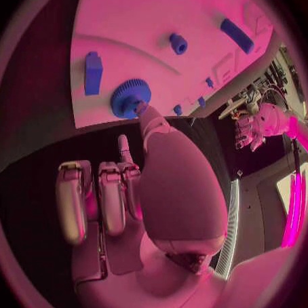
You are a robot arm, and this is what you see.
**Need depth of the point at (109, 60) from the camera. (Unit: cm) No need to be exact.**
6 cm

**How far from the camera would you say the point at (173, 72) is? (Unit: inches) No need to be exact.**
5 in

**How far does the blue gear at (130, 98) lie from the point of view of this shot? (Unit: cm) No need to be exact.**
10 cm

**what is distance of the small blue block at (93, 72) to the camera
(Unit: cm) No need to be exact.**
4 cm

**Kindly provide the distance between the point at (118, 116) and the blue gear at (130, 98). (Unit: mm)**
33 mm

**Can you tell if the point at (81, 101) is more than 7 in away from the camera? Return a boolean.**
false

